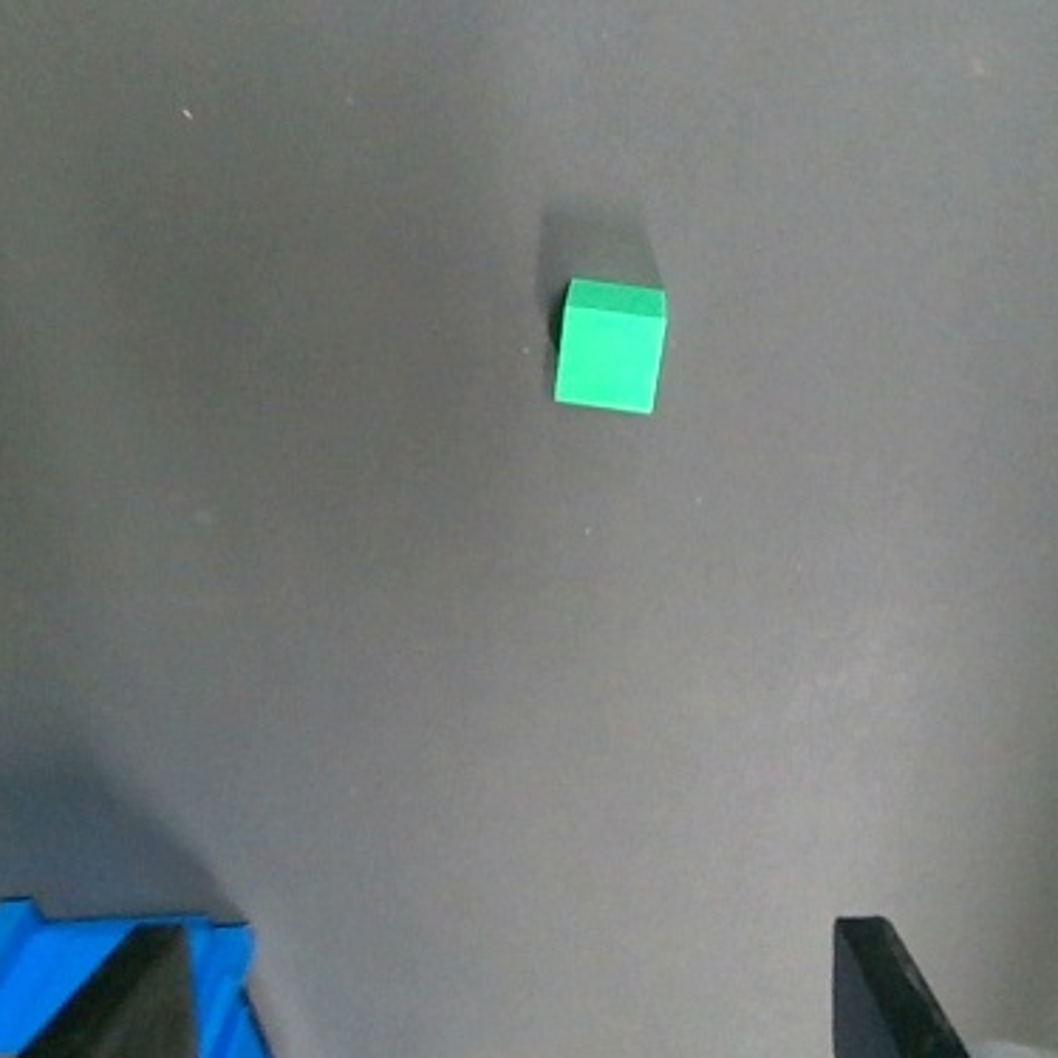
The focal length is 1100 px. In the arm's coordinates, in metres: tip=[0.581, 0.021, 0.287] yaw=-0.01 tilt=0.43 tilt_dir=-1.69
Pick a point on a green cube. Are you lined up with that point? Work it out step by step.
Green cube: pixel (612, 343)
Going straight down, the gripper lands at: (587, 387)
Gap right in the image ≈ 0.009 m
Gap up in the image ≈ 0.016 m
Image right, in the arm's axes = (cos(yaw), sin(yaw)) = (cos(-0.01), sin(-0.01)) = (1.000, -0.010)
Image up, in the arm's axes = (-sin(yaw), cos(yaw)) = (0.010, 1.000)
Move = gap right × image right + gap up × image up = 0.009 × (1.000, -0.010) + 0.016 × (0.010, 1.000) = (0.009, 0.016) m
New position = tip + move = (0.581, 0.021) + (0.009, 0.016) = (0.590, 0.037) m
Distance to move = √(0.009² + 0.016²) = 0.018 m
Lined up (within 0.02 m)? 0.018 < 0.02, so yes
